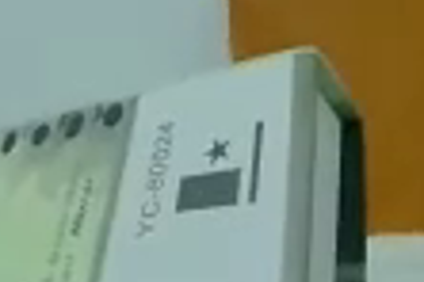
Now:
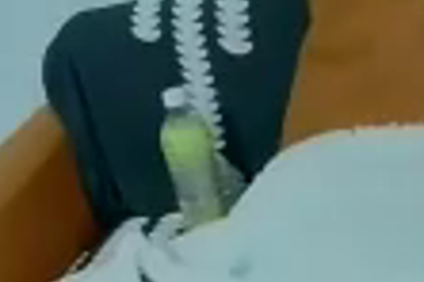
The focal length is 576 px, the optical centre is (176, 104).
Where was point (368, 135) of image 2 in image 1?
hidden
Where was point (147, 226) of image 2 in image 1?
out of view
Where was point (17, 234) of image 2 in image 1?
out of view
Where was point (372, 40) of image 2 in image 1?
hidden
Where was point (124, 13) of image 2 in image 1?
hidden
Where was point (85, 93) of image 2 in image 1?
hidden
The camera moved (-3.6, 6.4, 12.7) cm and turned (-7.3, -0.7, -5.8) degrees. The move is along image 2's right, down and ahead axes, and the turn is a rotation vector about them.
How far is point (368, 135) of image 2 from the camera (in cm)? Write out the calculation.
Same point in image 1: hidden, so can't triangulate
Depth by eye ≈ 49.3 cm
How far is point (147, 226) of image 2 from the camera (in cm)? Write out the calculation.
Same point in image 1: out of view, so can't triangulate
Depth by eye ≈ 84.5 cm
